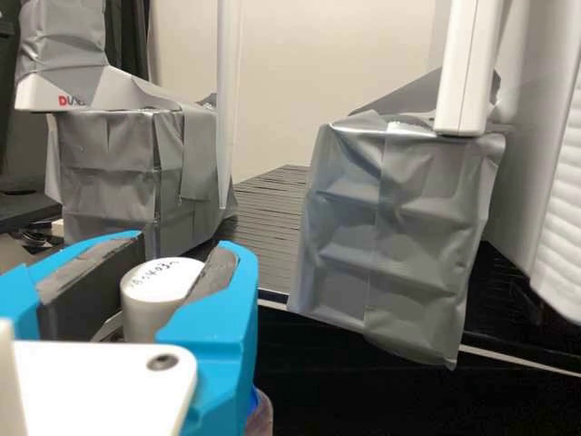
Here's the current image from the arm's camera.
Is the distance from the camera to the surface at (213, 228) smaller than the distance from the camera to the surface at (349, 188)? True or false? False
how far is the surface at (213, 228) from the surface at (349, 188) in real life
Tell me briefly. The distance is about 7.4 in.
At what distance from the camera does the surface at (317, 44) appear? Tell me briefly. It's about 38.3 in away.
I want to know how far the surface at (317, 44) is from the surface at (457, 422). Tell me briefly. ~33.9 in
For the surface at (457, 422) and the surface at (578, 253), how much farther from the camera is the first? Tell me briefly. That's about 8.8 in.
